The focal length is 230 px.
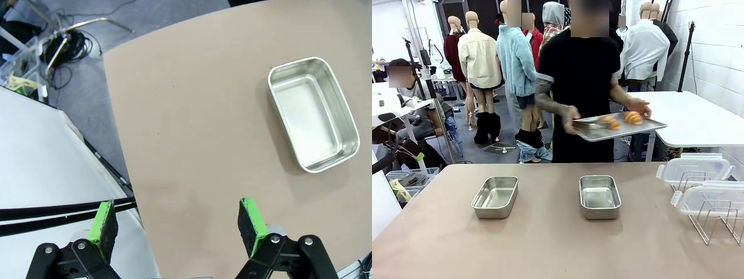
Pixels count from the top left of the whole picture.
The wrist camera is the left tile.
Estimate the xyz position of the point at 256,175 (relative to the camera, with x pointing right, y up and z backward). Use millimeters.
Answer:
(120, -62, -372)

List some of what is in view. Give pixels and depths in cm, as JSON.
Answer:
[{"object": "bare counter", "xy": [197, 116], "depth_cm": 40.3}]

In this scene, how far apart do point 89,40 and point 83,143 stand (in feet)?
2.702

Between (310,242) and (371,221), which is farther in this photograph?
(371,221)

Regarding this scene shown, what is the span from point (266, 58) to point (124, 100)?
289mm

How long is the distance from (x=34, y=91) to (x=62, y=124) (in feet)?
1.328

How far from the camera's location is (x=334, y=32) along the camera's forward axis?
387 millimetres

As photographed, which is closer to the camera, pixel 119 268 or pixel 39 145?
pixel 119 268

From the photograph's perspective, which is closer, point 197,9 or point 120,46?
point 120,46

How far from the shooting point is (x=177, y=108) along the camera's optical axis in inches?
16.19

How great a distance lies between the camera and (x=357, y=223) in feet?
1.058

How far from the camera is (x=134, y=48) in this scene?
1.469ft

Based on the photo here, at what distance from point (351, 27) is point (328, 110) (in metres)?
0.242

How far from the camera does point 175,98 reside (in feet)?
1.360

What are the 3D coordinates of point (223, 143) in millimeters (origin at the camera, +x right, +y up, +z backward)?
(64, -6, -389)

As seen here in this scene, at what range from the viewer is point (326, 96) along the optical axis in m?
0.370

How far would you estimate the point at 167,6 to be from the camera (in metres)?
1.464

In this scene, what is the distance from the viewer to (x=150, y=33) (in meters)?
0.448
